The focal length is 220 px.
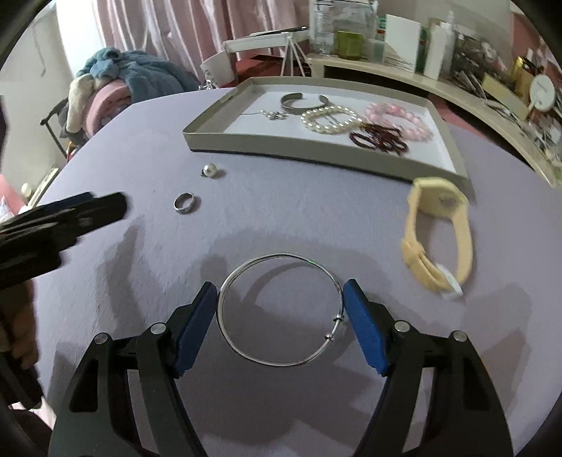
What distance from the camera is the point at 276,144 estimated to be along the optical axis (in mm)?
187

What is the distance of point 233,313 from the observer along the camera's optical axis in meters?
0.13

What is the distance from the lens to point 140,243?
0.16 metres

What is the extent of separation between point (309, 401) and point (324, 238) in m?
0.11

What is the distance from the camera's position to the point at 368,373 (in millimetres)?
97

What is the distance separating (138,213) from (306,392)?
0.693 feet

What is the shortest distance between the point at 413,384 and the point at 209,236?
6.16 inches

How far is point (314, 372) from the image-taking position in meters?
0.10

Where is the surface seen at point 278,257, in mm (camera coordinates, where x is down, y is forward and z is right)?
(19, 145, -2)

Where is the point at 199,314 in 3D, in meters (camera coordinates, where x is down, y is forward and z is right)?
(0.039, 0.088, -0.037)

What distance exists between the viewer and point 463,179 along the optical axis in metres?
0.14

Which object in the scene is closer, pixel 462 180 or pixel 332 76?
pixel 462 180

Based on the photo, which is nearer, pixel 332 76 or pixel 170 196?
pixel 170 196

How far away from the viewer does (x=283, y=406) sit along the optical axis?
92 mm

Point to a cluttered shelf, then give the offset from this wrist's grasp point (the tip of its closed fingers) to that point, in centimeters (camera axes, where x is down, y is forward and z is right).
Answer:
[439,81], offset (-50.9, 29.9, 50.8)

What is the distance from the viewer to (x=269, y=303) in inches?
5.05

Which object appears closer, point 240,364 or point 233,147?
point 240,364

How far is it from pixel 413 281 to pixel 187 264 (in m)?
0.16
